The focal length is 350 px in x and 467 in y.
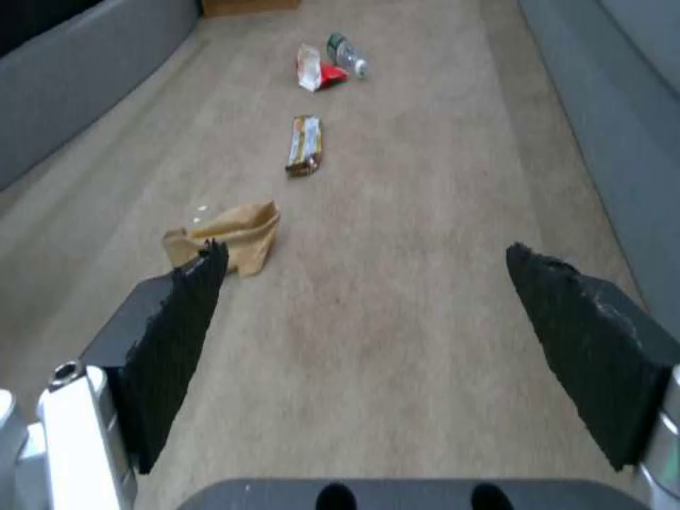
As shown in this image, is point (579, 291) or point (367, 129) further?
point (367, 129)

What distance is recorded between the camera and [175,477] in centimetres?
39.8

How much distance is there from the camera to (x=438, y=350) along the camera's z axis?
0.451 meters

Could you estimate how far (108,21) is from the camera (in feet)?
3.251

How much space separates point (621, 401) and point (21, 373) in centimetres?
69.4

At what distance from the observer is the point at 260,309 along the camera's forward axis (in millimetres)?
527

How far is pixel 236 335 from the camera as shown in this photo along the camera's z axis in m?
0.503

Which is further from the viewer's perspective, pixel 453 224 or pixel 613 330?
pixel 453 224

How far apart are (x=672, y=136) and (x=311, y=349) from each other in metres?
0.483

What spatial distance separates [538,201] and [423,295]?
0.848 ft

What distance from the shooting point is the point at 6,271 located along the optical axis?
646 mm

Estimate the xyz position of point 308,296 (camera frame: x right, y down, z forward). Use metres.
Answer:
(-0.049, 0.047, 0.528)

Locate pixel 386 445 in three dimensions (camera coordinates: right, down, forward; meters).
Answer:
(0.052, 0.162, 0.391)

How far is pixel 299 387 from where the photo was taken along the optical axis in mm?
444

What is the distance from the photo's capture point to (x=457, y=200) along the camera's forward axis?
613 millimetres

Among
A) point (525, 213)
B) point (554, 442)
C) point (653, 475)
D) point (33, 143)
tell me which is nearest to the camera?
point (653, 475)

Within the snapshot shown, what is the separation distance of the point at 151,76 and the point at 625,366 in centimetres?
135.0
